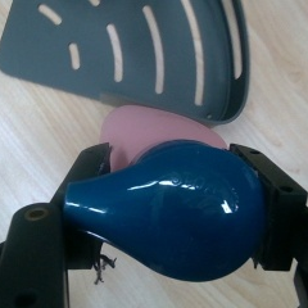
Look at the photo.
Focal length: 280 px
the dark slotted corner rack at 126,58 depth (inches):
10.5
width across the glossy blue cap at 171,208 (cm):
3.7
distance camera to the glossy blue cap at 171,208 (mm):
74
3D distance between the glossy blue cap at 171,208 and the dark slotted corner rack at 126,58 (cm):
22.0
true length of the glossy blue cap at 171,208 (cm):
5.3
